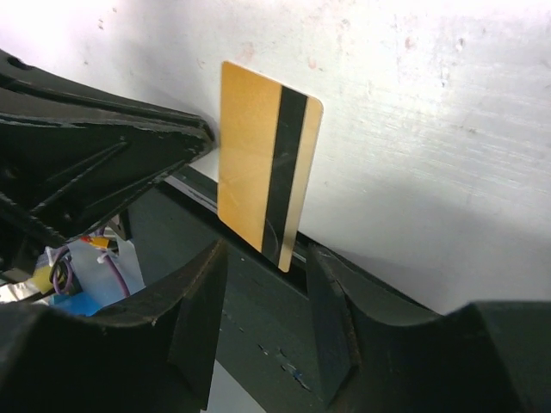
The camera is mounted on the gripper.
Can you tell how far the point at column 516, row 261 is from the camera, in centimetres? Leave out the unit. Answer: 8.7
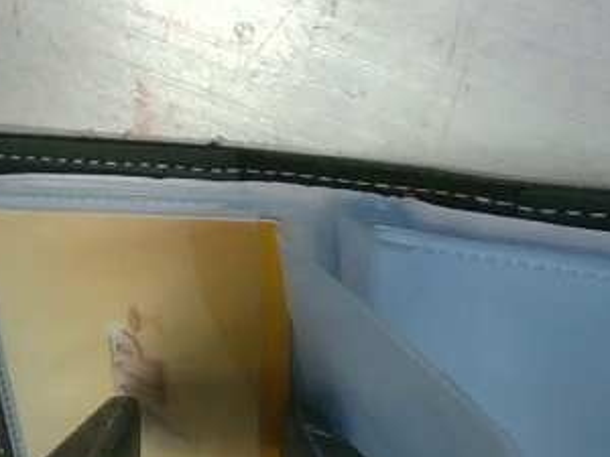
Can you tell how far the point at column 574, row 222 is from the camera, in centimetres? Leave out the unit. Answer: 12.1
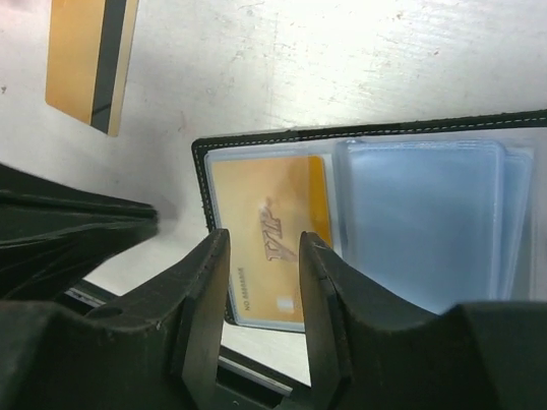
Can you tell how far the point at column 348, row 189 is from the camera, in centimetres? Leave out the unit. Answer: 17.1
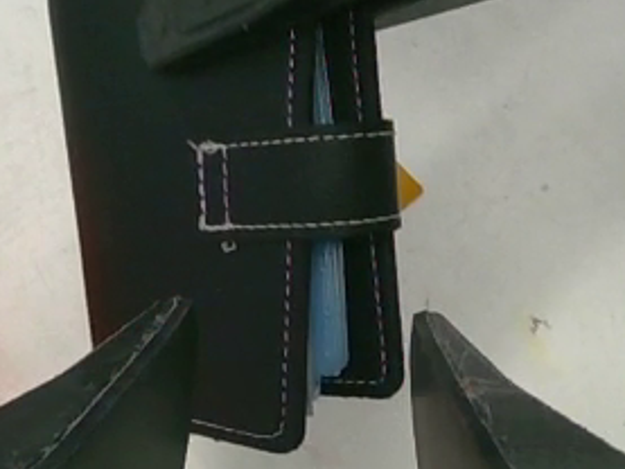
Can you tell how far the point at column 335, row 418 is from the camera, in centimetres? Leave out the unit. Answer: 33.6
